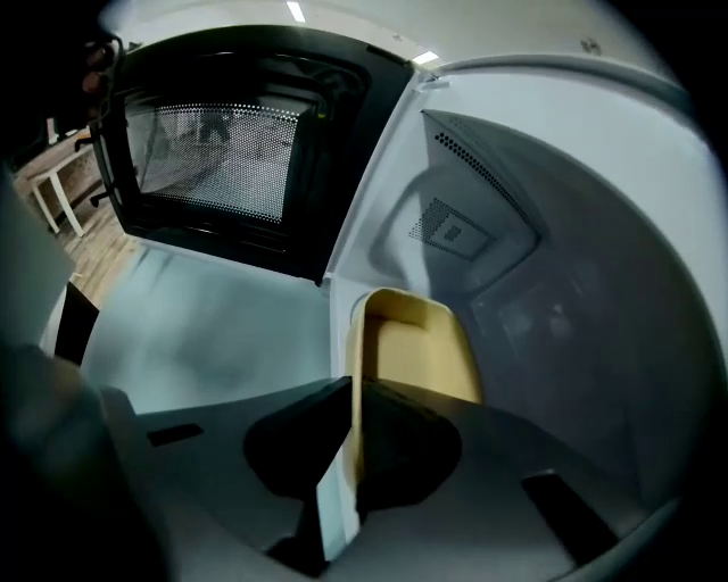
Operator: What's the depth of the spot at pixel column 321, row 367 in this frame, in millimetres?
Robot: around 179mm
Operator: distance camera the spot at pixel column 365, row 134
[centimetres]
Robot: around 10.3cm
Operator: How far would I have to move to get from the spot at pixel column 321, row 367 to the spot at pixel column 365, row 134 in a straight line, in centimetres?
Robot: around 22.2cm
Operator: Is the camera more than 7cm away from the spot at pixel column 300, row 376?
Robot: yes
